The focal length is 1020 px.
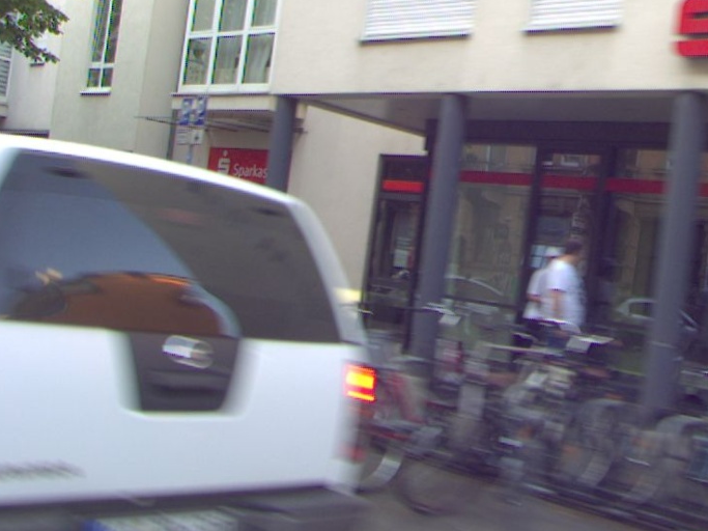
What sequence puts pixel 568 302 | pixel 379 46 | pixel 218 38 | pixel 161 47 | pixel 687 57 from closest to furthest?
pixel 687 57 → pixel 568 302 → pixel 379 46 → pixel 218 38 → pixel 161 47

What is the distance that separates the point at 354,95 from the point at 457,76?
174 centimetres

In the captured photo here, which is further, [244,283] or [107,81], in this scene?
[107,81]

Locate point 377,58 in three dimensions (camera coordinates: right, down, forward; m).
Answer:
(0.33, -2.45, 12.69)

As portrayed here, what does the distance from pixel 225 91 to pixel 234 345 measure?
16.7 metres

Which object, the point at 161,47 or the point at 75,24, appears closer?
the point at 161,47

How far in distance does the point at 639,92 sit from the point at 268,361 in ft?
23.3

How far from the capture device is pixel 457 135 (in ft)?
38.6

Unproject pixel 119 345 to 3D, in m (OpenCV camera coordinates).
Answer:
(-0.71, 0.24, 3.34)

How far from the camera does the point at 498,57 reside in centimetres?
1124

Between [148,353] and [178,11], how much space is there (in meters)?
19.9

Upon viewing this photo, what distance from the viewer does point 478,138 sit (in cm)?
1367

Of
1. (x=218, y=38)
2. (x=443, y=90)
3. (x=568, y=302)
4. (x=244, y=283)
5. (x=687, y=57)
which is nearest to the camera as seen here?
(x=244, y=283)

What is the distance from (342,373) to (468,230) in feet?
37.2

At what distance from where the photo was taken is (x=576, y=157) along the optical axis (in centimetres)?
1246

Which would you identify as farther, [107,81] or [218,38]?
[107,81]

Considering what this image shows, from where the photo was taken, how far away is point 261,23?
19.7m

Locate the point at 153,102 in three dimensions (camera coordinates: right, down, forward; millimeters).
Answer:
(-4038, -3262, 22166)

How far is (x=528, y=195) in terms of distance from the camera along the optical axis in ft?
47.2

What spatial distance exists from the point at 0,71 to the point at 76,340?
2664cm

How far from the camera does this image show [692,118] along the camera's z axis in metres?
9.40

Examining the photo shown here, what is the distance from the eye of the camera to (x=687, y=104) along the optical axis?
371 inches

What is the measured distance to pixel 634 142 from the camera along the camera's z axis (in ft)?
38.6
